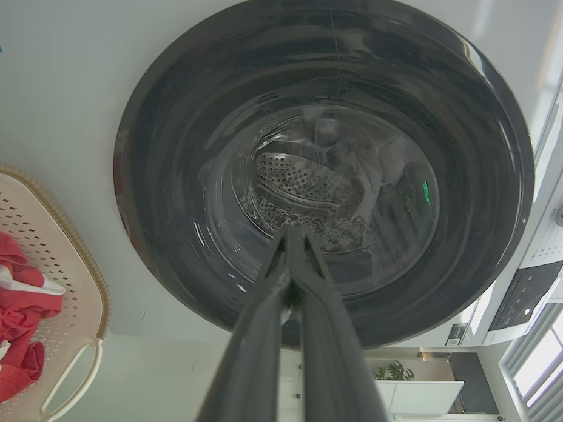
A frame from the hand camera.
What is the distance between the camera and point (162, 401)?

85.6 centimetres

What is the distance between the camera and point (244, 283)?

47.5 centimetres

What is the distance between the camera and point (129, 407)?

71.8 centimetres

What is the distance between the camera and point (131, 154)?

34.2 centimetres

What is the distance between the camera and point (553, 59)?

27.8 centimetres

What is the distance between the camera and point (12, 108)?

35.8 centimetres

